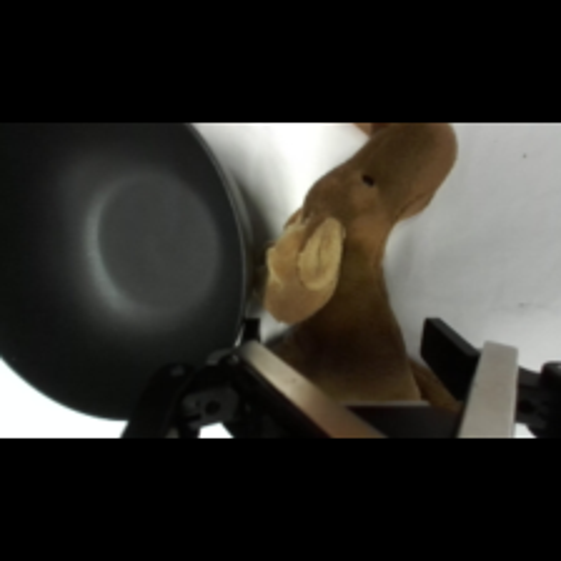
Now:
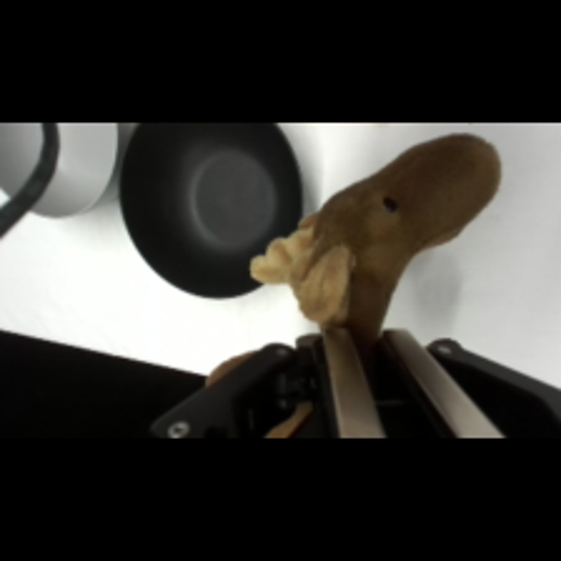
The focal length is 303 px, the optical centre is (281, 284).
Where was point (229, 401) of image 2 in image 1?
on the gripper
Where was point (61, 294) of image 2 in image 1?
out of view
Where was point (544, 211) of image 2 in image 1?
out of view
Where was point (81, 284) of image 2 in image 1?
out of view
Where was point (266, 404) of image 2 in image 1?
on the gripper
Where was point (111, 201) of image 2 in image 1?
out of view
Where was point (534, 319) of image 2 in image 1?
out of view
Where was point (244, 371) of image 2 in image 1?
on the gripper
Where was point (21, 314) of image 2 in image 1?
out of view
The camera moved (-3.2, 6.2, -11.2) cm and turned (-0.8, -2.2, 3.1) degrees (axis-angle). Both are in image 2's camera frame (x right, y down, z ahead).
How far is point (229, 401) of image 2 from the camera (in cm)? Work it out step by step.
Match in image 1: it moves with the camera, so can't triangulate
Estimated depth ~ 8.5 cm
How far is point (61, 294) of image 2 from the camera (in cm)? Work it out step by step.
Match in image 1: out of view, so can't triangulate
Estimated depth ~ 40.4 cm
